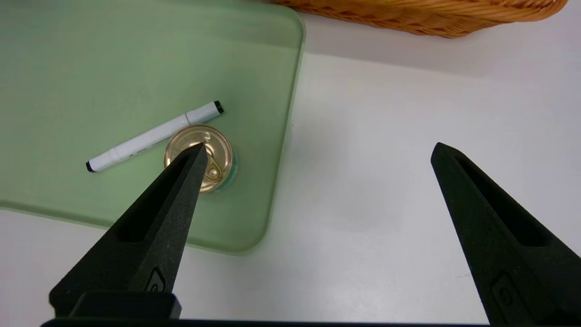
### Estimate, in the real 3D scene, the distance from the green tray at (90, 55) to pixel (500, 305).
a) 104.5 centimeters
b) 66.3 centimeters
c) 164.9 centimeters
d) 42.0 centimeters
d) 42.0 centimeters

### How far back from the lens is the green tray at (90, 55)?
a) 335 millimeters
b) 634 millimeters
a) 335 millimeters

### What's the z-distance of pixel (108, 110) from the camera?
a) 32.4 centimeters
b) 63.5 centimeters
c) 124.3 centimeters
a) 32.4 centimeters

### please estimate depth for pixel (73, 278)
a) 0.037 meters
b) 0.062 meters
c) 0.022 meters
b) 0.062 meters

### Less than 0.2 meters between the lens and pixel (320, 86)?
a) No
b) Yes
a) No

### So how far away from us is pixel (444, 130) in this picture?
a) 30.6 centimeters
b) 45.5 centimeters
a) 30.6 centimeters

